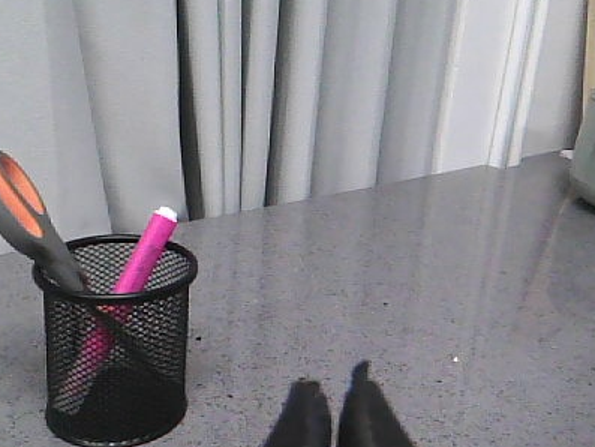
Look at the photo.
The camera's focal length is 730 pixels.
Query: The surface at x=42, y=335 and the surface at x=540, y=176: distance?
(A) 21.7 centimeters
(B) 73.3 centimeters
(C) 39.9 centimeters
(D) 134.8 centimeters
Result: (B) 73.3 centimeters
Query: How far is the surface at x=144, y=383 from me, looking through this camera?
(A) 12.8 centimeters
(B) 42.4 centimeters
(C) 19.1 centimeters
(D) 28.5 centimeters
Result: (B) 42.4 centimeters
Query: Tell me how far into the scene the surface at x=39, y=57 sits, measured from the camera.
(A) 14.4 centimeters
(B) 61.1 centimeters
(C) 23.4 centimeters
(D) 37.8 centimeters
Result: (B) 61.1 centimeters
Query: For the log: distance between the surface at x=367, y=138 and the surface at x=567, y=428?
(A) 76.8 centimeters
(B) 31.7 centimeters
(C) 49.3 centimeters
Result: (C) 49.3 centimeters
Query: How do the surface at x=42, y=335 and the surface at x=189, y=110 compare, which is closer to the camera?
(A) the surface at x=189, y=110
(B) the surface at x=42, y=335
Result: (B) the surface at x=42, y=335
Query: Order the surface at x=567, y=428 and the surface at x=540, y=176 by distance to the camera: which is closest?
(A) the surface at x=567, y=428
(B) the surface at x=540, y=176
Result: (A) the surface at x=567, y=428
